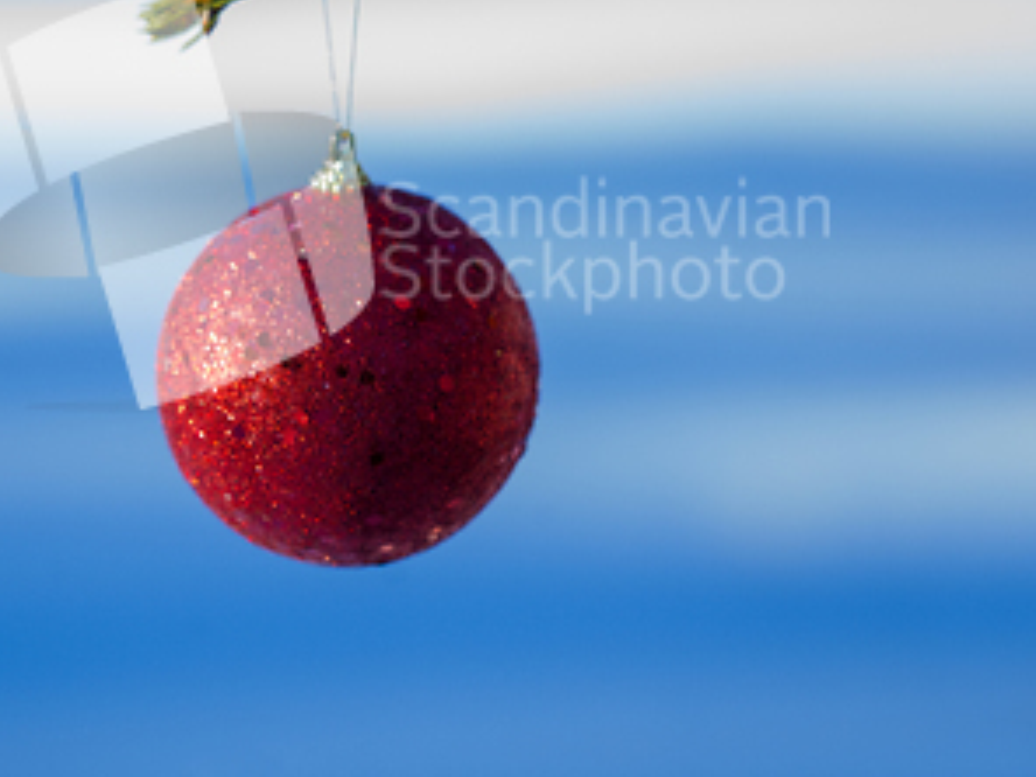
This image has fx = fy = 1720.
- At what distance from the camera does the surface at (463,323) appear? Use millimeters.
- 275 mm
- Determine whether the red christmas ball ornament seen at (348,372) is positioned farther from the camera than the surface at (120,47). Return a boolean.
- false
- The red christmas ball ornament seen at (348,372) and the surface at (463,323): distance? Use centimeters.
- 2.1 cm
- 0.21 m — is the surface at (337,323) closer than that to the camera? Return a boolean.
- false
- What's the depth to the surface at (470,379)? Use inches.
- 10.8 in
